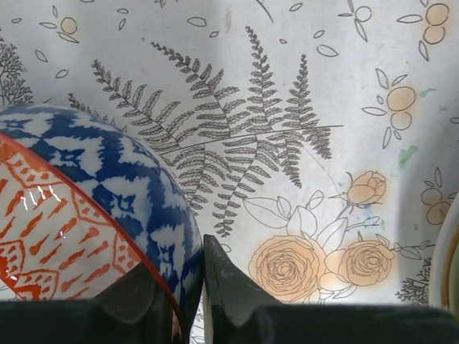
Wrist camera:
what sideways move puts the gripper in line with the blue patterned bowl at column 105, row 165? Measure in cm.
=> To line the gripper up with the blue patterned bowl at column 105, row 165, it needs to move 2.1 centimetres left.
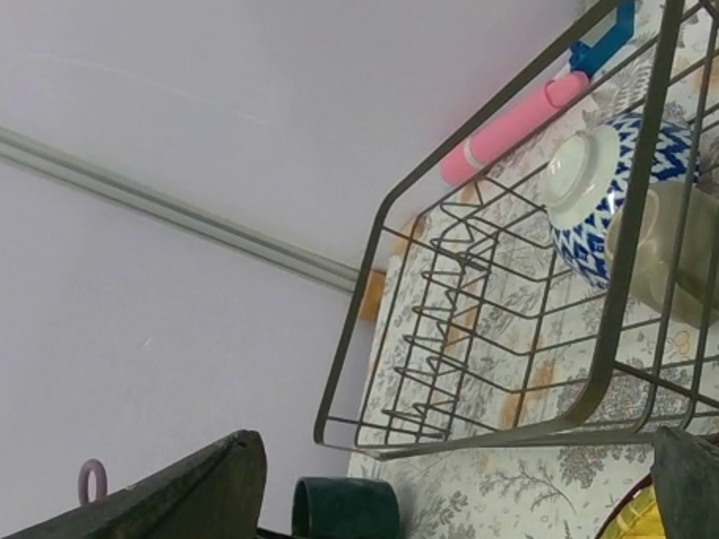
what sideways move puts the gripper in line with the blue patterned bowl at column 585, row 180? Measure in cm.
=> To line the gripper up with the blue patterned bowl at column 585, row 180, it needs to move 7.5 centimetres right.
